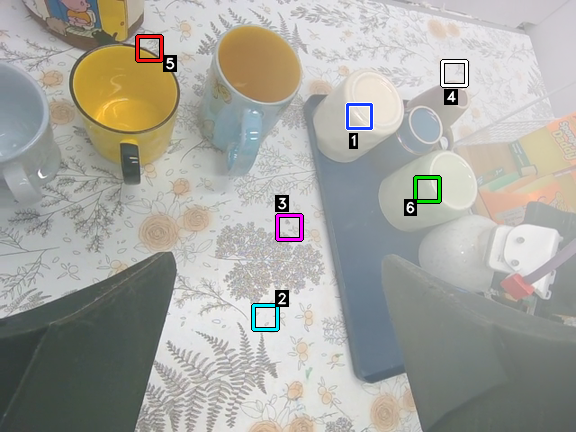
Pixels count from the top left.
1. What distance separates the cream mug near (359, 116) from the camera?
Looks like 38.3 cm.
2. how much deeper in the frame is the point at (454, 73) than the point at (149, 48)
18.2 cm behind.
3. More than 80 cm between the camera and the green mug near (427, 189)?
No
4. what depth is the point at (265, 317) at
It's roughly 38.3 cm from the lens.
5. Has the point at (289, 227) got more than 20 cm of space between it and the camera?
Yes
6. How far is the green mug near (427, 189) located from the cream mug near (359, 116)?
It comes to 11.3 cm.
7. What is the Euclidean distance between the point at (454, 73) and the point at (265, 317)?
Somewhere around 51.6 cm.
